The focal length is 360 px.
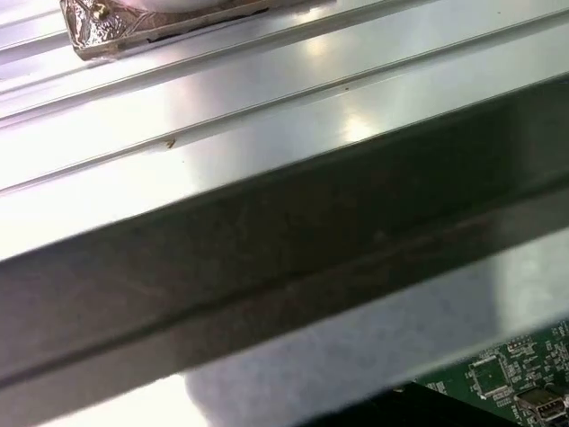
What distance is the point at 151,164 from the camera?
20.8 centimetres

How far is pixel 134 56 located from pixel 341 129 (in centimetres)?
13.1

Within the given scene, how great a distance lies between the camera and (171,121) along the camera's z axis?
211mm

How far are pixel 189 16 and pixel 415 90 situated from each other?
0.143m

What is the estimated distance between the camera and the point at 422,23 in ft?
0.731

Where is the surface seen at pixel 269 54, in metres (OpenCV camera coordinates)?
(-0.009, -0.097, 0.218)

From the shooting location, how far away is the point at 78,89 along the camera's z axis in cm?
20.8

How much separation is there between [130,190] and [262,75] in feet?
0.341

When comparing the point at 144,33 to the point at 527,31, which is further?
the point at 527,31

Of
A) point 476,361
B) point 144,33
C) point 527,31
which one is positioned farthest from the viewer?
point 527,31

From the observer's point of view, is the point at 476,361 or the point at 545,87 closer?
the point at 476,361

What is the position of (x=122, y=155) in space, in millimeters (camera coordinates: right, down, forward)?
(-95, -34, 209)

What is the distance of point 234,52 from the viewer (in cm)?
21.7

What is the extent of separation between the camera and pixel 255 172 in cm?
21.0

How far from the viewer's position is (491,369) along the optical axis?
6.92 inches

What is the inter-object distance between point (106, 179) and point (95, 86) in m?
0.055

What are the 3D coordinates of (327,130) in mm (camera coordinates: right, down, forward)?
(26, -50, 214)

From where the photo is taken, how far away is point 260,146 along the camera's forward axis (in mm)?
212

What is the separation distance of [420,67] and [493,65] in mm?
47

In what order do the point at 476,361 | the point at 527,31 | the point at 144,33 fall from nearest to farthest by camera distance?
the point at 476,361, the point at 144,33, the point at 527,31

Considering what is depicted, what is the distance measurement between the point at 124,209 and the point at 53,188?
43 mm

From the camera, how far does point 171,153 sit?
0.689 ft
